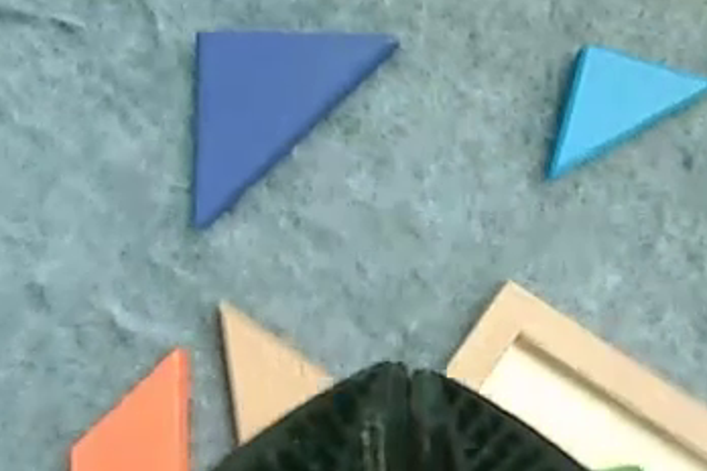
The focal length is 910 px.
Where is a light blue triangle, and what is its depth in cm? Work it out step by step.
Position in the image: (614, 104)
Edge pixels: (584, 47), (633, 136)
Size in pixels = √((633 - 584)² + (136 - 47)²) = 102 px
Actual size ≈ 2.4 cm
Depth = focal length × actual size / size in pixels = 910 × 2.4 / 102 = 21.4 cm
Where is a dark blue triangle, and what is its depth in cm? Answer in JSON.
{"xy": [269, 104], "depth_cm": 21.4}
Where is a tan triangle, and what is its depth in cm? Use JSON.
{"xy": [267, 368], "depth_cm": 21.3}
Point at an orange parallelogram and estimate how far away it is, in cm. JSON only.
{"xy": [126, 461], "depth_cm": 21.1}
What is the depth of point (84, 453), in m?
0.211
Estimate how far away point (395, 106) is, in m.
0.224
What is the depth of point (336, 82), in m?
0.215
